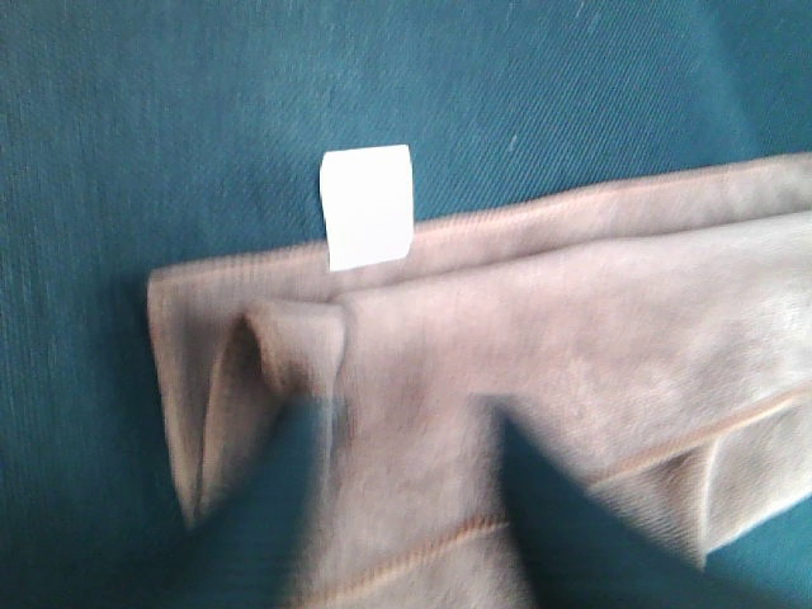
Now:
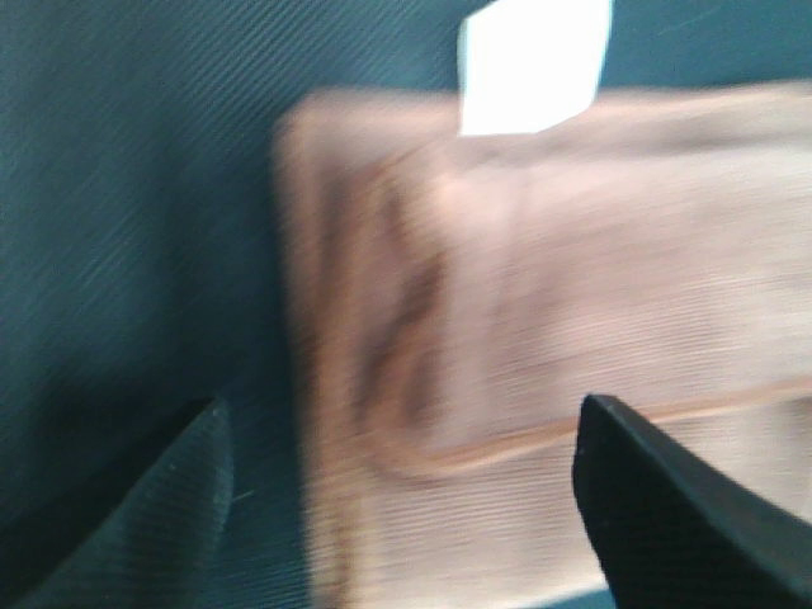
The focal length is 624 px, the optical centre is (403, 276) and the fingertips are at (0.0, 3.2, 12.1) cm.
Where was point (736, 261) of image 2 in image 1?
[570, 352]
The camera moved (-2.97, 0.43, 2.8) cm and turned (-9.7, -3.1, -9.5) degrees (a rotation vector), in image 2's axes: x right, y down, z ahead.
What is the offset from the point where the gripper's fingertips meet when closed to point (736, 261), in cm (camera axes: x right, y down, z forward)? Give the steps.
Same point in image 1: (570, 352)
Lens distortion: small
Corrected for the turn = (570, 352) rotated by (9.7, 3.1, 9.5) degrees = (599, 276)
Shift in x = 599 - 736 = -137 px
Pixels from centre = 599 - 403 = 196 px
Depth = (focal length × move right - pixels from centre × move ahead) / shift = (624 × (-2.97) - 196 × 2.8) / (-137) = (-1853.28 - 548.8) / (-137) = -2402.08 / (-137) = 17.5 cm
Right of the camera = (x - centre x) × depth / focal length = (736 - 403) × 17.5 / 624 = 9.3 cm
Down from the camera = (y - centre y) × depth / focal length = (261 - 276) × 17.5 / 624 = -0.4 cm
Offset = (right, down, depth) - fingertips = (9.3, -0.4, 17.5) - (0.0, 3.2, 12.1) = (9.3, -3.6, 5.4) cm
Between the fingers? no
